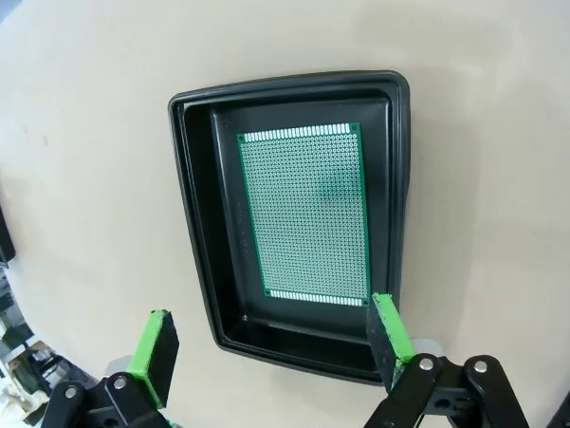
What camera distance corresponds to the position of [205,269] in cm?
23.2

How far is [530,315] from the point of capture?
17.7 cm

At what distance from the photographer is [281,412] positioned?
303 mm

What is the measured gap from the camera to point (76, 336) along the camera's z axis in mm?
451

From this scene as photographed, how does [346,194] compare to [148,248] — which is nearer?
[346,194]

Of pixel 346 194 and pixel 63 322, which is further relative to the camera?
pixel 63 322

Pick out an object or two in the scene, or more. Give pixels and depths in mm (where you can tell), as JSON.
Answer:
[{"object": "black ESD tray", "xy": [188, 224]}, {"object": "green BCB", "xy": [306, 214], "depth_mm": 218}]

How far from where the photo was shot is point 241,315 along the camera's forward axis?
0.267 metres

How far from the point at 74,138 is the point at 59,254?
0.179 m

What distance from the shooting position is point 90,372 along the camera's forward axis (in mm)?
482

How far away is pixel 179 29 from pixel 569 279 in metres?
0.307

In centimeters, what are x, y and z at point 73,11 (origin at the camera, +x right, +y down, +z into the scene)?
(-20.3, -19.5, 24.4)

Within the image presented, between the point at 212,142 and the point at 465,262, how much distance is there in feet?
0.584

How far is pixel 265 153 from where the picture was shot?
0.709ft

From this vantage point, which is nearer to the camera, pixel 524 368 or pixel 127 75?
pixel 524 368

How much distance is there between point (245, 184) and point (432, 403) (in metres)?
0.176

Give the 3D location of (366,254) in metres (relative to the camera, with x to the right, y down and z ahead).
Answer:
(0.051, 0.025, 0.210)

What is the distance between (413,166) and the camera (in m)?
0.183
